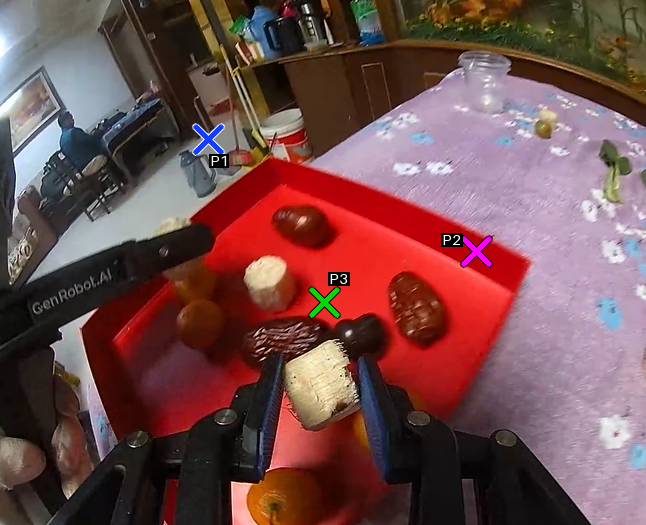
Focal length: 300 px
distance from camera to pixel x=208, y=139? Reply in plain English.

Pixel x=208, y=139 sits about 295.5 centimetres away.

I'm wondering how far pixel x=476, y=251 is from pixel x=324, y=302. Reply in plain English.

Roughly 10.2 centimetres.

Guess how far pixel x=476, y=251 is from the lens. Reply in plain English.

Roughly 16.5 centimetres from the viewpoint.

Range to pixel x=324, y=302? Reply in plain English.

It's about 18.8 centimetres away.

